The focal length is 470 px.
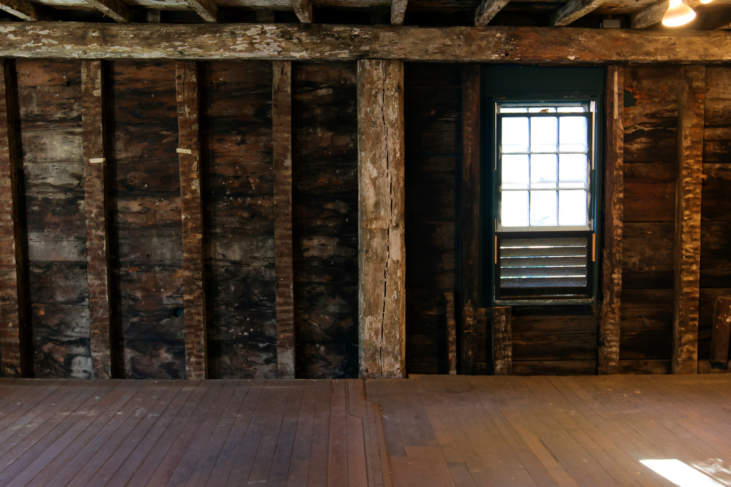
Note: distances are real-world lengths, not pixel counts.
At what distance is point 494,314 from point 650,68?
1.97m

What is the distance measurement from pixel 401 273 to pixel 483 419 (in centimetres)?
94

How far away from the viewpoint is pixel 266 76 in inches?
119

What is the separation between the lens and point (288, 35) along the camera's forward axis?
2.82 metres

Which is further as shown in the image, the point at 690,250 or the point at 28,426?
the point at 690,250

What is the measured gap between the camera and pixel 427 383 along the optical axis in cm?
313

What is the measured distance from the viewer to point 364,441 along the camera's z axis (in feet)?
7.98

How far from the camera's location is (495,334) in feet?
10.9

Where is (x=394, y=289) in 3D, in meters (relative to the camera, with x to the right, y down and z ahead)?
(0.18, 0.28, 3.06)

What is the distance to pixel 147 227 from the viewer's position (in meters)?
3.10

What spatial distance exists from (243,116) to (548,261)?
2310 mm

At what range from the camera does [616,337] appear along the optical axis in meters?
3.38

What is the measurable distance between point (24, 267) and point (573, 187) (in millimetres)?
3797

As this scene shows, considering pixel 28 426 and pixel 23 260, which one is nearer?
pixel 28 426

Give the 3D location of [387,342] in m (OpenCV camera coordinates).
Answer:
(0.13, 0.63, 3.10)

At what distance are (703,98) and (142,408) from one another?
4057mm

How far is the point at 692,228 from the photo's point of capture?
3321 millimetres

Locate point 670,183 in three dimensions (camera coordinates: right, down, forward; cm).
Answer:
(208, -43, 334)

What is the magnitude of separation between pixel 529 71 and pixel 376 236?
5.02 feet

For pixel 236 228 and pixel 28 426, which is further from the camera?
pixel 236 228

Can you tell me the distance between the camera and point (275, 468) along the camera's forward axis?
220cm
